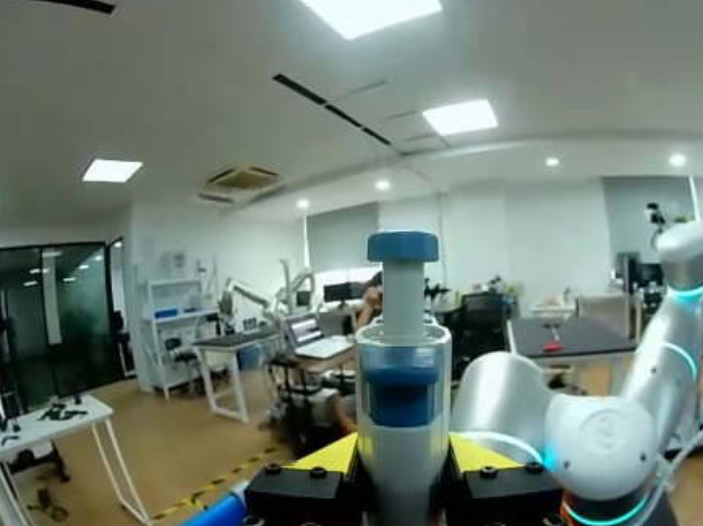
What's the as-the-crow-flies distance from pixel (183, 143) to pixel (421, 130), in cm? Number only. 229.1
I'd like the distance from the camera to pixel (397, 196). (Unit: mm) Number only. 5658
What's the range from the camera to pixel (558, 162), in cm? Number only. 371.8
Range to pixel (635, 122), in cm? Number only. 235.3
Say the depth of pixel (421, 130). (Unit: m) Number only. 3.230
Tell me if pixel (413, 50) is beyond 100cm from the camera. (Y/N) Y
